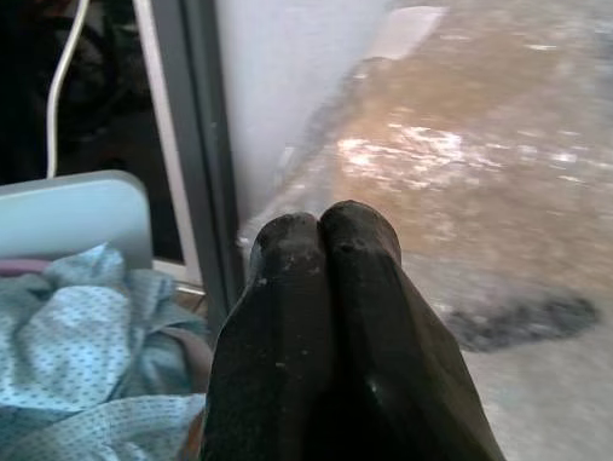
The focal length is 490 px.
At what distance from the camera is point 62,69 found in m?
0.47

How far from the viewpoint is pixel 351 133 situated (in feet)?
0.62

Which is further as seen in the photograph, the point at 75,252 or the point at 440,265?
the point at 75,252

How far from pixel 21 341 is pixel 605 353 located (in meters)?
0.34

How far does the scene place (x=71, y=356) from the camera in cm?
32.6

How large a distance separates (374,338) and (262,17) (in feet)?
2.30

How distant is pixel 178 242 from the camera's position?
100.9cm

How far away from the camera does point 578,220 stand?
0.16m

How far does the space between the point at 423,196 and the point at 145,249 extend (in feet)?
1.26

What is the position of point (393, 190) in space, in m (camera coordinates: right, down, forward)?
(0.033, -0.015, 0.185)

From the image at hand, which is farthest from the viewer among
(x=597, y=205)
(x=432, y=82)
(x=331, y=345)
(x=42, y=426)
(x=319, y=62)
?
(x=319, y=62)

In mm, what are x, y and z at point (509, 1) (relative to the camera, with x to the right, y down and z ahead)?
(80, -90, 191)

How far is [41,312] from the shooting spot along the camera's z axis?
35.5 centimetres

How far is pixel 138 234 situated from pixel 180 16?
0.34 meters

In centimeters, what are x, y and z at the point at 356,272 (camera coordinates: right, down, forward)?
(0.7, 0.6, 7.2)

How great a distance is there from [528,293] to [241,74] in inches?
25.52

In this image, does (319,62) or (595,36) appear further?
(319,62)

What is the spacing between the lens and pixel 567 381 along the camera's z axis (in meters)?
0.19

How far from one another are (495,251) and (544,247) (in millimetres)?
16

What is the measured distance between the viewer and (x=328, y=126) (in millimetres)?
206

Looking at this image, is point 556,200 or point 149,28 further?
point 149,28

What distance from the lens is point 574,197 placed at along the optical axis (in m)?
0.16

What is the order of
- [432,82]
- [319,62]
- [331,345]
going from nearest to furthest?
[331,345]
[432,82]
[319,62]
